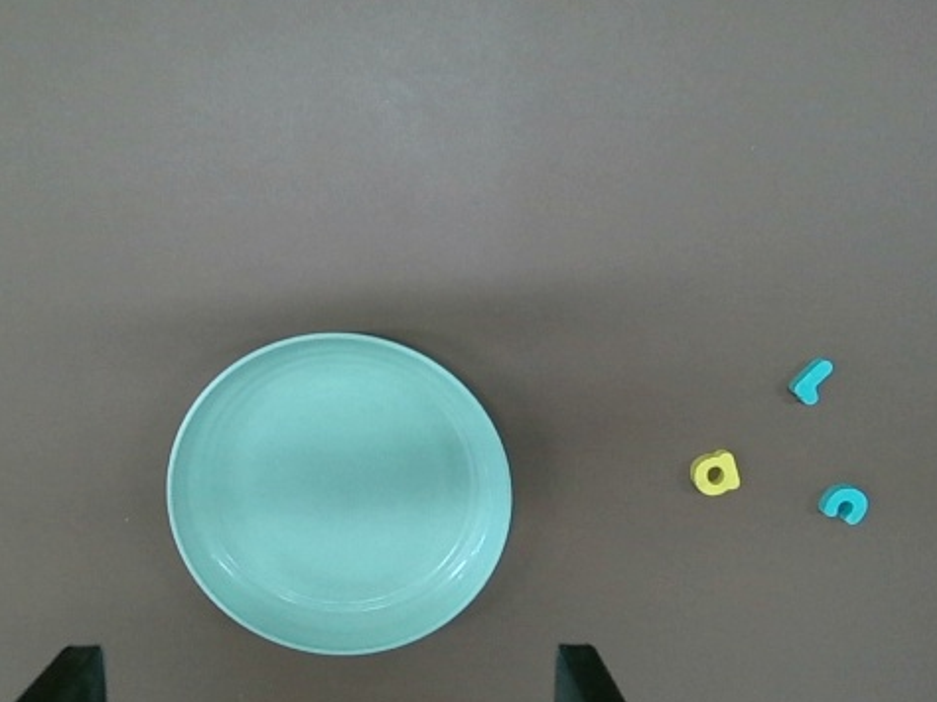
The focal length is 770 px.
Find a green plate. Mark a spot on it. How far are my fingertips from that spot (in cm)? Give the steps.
Where the fingertips would meet: at (333, 662), depth ≈ 16.4 cm
Green plate: at (342, 472), depth ≈ 45.6 cm
Ahead = object depth - fingertip depth = 45.6 - 16.4 = 29.2 cm
Right of the fingertips ≈ -1.3 cm
Down from the fingertips ≈ -0.3 cm
Total distance = √(ahead² + right² + down²) = √(29.2² + (-1.3)² + (-0.3)²) = 29.2 cm
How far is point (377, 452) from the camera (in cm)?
45.3
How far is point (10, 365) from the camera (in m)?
0.448
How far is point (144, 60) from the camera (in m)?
0.407
